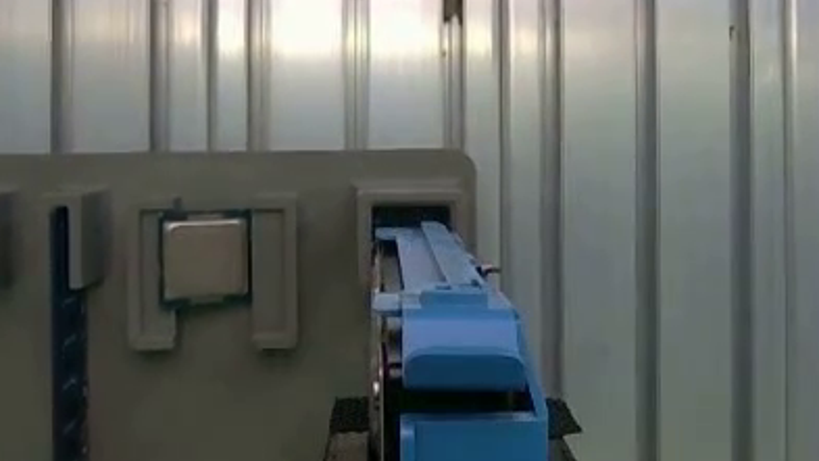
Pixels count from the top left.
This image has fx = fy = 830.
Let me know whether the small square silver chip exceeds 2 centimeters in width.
Yes.

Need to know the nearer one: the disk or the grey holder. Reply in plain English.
The disk is closer.

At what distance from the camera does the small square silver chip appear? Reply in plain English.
Approximately 31.8 centimeters.

